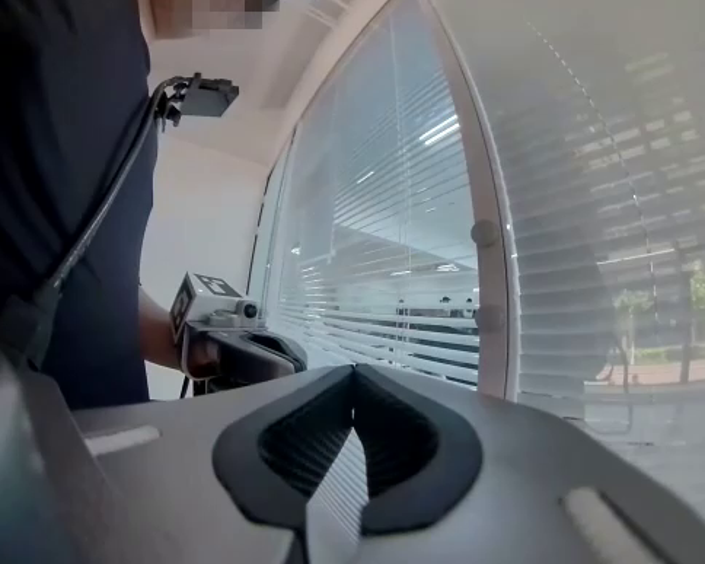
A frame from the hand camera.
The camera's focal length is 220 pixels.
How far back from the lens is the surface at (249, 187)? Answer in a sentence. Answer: The surface at (249, 187) lies at roughly 1843 mm from the camera.
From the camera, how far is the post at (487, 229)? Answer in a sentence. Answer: The camera is separated from the post at (487, 229) by 233 mm.
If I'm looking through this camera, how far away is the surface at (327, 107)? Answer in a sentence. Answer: The depth of the surface at (327, 107) is 845 mm.
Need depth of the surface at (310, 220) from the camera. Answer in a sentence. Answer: Along the camera's viewing axis, the surface at (310, 220) is 784 mm out.
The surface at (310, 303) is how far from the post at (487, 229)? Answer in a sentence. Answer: The distance of the post at (487, 229) from the surface at (310, 303) is about 565 mm.
